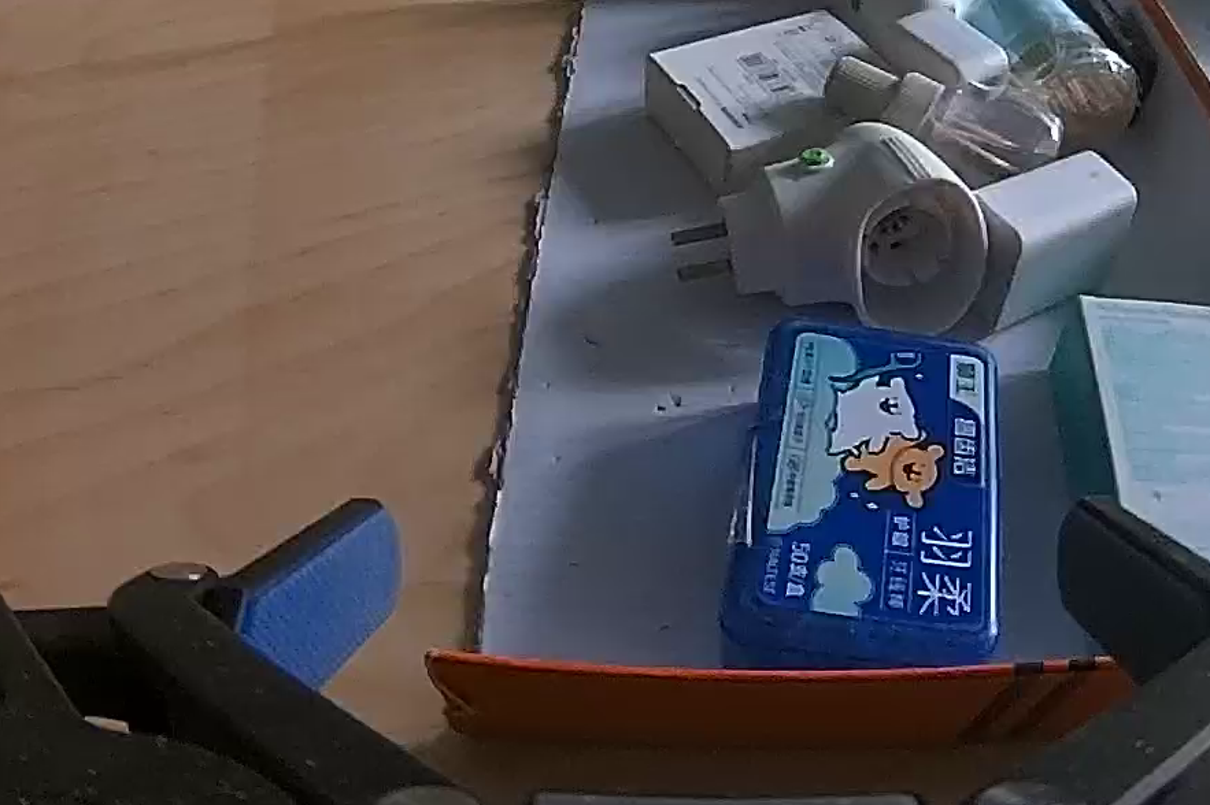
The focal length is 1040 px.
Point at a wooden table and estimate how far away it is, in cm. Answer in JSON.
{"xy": [121, 232], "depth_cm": 30.2}
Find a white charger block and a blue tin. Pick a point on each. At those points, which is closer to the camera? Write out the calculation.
White charger block: at (1059, 232), depth ≈ 27.2 cm
Blue tin: at (859, 505), depth ≈ 21.3 cm
Depths: 21.3 < 27.2
Closer: blue tin
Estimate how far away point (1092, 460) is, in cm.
23.6
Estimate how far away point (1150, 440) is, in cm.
22.9
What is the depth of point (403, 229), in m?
0.309
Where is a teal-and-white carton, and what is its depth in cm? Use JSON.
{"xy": [1205, 420], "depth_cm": 23.3}
